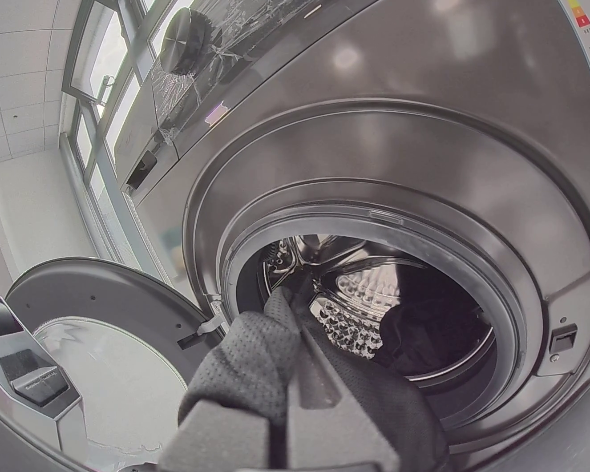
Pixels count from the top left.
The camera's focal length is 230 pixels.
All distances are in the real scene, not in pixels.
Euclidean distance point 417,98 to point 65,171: 396 cm.
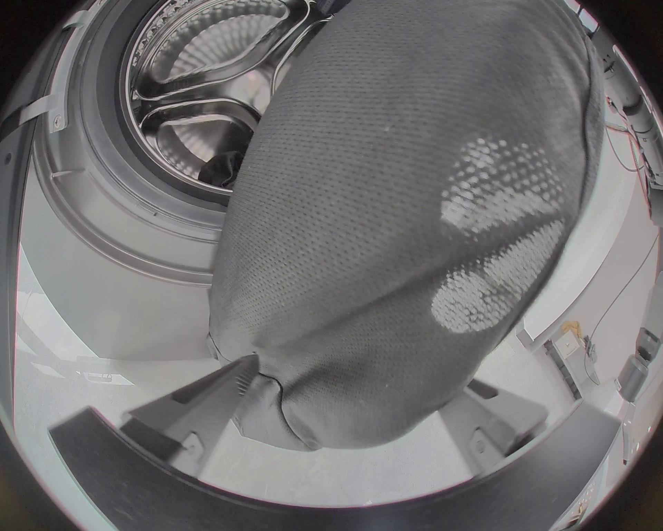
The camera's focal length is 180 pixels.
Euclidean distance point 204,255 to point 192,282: 4 cm.
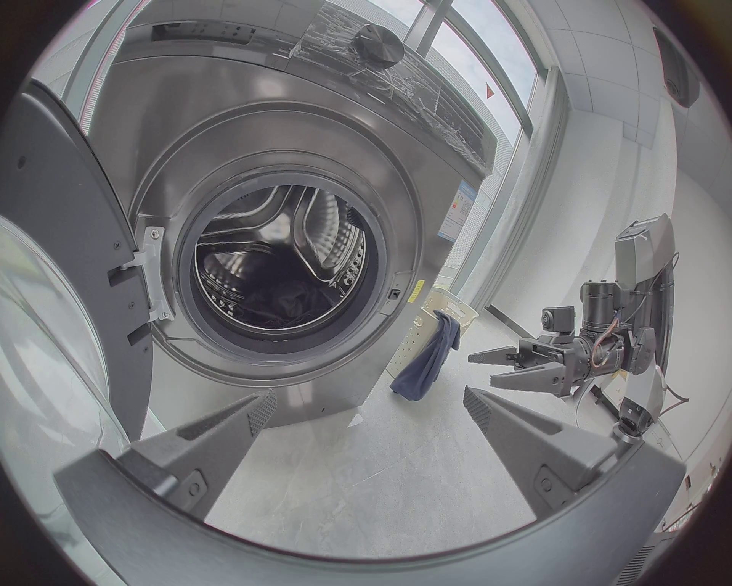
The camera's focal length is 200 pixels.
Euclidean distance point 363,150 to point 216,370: 42 cm.
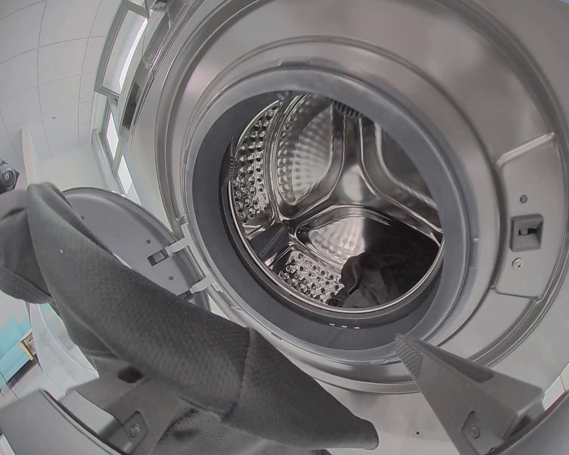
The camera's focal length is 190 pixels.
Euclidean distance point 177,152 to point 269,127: 29 cm.
